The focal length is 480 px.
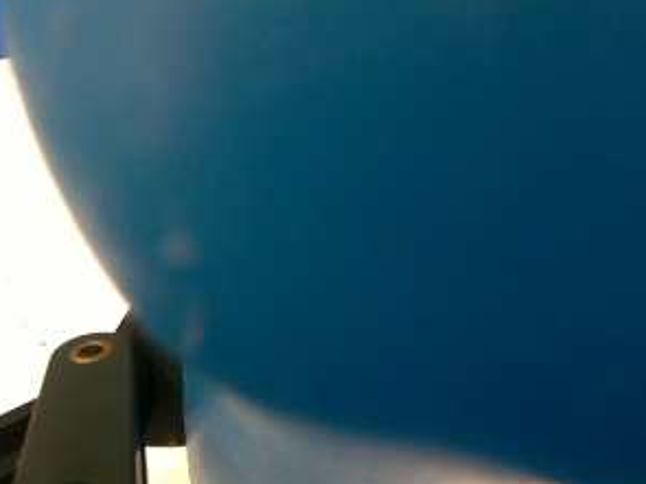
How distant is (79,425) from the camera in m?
0.06

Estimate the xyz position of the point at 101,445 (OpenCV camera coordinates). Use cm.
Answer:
(-2.7, 2.5, 5.6)

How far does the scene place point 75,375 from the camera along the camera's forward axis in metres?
0.07

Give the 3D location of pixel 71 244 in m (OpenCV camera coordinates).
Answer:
(-0.117, 0.001, 0.211)

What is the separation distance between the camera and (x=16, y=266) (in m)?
0.20

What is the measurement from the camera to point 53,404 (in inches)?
2.46

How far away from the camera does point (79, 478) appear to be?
0.05 metres

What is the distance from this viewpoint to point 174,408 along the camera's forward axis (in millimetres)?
83

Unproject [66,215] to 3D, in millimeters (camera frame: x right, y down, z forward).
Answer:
(-126, -13, 224)

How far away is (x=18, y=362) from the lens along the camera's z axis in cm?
16.7

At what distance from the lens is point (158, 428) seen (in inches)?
3.26

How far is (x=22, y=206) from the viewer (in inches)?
8.93

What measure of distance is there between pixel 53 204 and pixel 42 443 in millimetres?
206
